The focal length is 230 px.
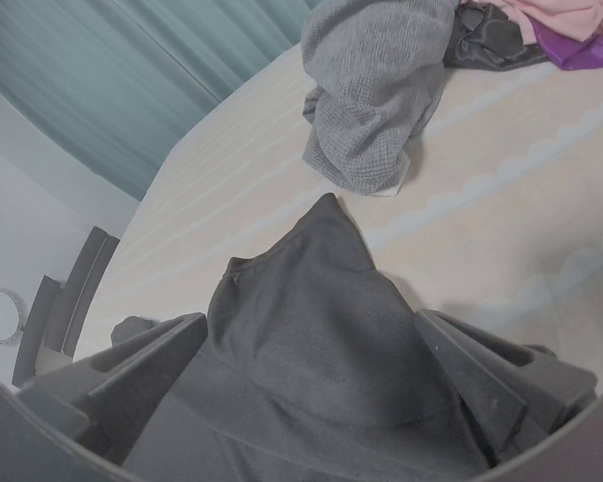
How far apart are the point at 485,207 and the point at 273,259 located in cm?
16.3

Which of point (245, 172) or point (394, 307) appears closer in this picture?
point (394, 307)

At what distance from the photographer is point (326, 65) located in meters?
0.155

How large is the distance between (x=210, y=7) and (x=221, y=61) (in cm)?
32.7

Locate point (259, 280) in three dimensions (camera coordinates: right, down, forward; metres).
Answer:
(-0.035, 0.034, 0.193)

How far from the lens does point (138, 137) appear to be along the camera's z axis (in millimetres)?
1489

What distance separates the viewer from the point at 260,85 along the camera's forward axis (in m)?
0.651

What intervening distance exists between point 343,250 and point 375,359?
0.250 ft

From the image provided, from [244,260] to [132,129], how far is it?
196.9 cm

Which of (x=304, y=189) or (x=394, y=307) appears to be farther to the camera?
(x=304, y=189)

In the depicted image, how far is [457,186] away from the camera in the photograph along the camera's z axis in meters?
0.136

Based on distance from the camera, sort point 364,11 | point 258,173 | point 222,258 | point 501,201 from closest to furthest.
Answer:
point 501,201 → point 364,11 → point 222,258 → point 258,173

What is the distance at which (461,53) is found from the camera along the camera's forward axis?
0.154 metres

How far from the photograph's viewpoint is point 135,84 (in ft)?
3.662

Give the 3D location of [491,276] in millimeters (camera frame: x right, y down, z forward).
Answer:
(103, 23, 104)

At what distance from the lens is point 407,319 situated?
107 millimetres

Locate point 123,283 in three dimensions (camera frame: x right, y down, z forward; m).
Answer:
(-0.467, 0.128, 0.520)

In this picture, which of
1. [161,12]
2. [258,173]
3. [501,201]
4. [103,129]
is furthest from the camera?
[103,129]

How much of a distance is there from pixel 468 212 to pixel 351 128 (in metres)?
0.097

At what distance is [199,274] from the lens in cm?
29.0

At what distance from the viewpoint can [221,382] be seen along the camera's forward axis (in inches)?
6.80

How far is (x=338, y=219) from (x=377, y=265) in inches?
1.89
